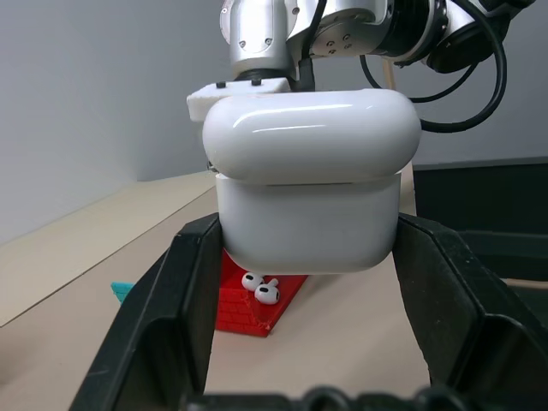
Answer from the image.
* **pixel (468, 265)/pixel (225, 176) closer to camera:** pixel (468, 265)
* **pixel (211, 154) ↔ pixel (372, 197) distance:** 4.0cm
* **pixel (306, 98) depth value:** 7.4cm
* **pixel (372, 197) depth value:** 8.2cm
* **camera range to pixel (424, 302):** 7.4cm
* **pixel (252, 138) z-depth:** 7.2cm
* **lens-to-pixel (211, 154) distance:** 7.7cm
